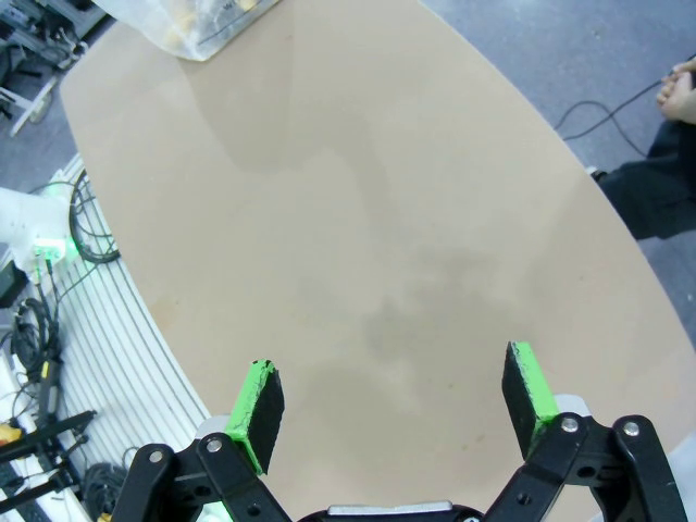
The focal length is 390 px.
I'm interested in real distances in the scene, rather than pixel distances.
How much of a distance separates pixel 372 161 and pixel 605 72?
1.475 m

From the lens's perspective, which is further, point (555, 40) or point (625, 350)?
point (555, 40)

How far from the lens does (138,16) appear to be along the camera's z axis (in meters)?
0.441

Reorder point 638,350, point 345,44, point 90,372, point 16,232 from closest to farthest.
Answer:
point 638,350, point 345,44, point 16,232, point 90,372

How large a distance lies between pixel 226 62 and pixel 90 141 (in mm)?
294

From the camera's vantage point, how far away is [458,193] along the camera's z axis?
478mm

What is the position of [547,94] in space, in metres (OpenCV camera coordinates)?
(0.776, -0.680, 1.309)

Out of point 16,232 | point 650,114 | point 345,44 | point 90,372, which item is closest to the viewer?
point 345,44

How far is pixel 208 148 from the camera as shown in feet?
1.765

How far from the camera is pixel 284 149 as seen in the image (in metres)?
0.518

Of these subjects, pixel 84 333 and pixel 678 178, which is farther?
pixel 84 333

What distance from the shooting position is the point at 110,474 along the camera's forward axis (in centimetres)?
67.8

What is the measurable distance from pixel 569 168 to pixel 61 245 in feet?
3.179

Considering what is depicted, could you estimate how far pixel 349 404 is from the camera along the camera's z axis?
1.582 ft

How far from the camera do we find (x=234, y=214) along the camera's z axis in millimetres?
522

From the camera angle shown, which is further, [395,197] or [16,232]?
[16,232]

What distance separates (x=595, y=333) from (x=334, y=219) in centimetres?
37.2

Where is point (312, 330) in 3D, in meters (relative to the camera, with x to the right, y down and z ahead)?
(-0.046, 0.079, 0.495)

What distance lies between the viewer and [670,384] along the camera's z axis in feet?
1.343

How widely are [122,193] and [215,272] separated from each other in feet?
0.746

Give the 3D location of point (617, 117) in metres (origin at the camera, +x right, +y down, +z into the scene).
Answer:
(1.085, -0.607, 1.260)

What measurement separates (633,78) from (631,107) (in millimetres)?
158

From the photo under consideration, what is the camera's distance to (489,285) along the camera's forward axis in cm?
46.4
